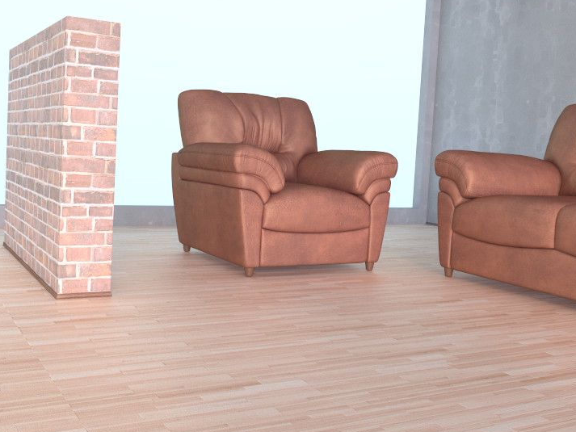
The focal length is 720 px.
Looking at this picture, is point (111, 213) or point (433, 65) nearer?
point (111, 213)

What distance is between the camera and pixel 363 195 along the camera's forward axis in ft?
12.0

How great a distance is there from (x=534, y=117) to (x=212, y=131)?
272 centimetres

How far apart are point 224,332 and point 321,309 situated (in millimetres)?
527

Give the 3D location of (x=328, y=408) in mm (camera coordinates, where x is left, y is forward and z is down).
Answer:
(-97, 1735, 462)

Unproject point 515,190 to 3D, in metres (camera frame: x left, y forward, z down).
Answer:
(-1.17, 3.64, -0.13)

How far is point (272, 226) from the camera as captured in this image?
3382mm

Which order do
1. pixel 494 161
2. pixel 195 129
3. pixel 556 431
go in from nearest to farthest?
pixel 556 431, pixel 494 161, pixel 195 129

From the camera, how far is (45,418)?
159 centimetres

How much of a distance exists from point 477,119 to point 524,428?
4.52 m

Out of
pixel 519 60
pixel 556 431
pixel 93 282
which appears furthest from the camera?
pixel 519 60

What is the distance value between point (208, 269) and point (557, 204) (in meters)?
1.66

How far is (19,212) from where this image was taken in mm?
3511

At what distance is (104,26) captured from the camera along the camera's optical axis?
2.71m

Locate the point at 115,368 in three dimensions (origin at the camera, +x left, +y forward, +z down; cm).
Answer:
(46, 196, 41)

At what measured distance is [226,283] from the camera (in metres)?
3.22

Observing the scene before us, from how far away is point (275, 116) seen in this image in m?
4.08

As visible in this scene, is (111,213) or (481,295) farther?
(481,295)

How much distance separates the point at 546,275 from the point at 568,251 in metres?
0.16

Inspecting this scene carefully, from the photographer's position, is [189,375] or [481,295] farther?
[481,295]

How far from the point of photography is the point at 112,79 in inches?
108

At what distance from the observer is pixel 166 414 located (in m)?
1.65

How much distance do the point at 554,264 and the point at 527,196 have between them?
39cm
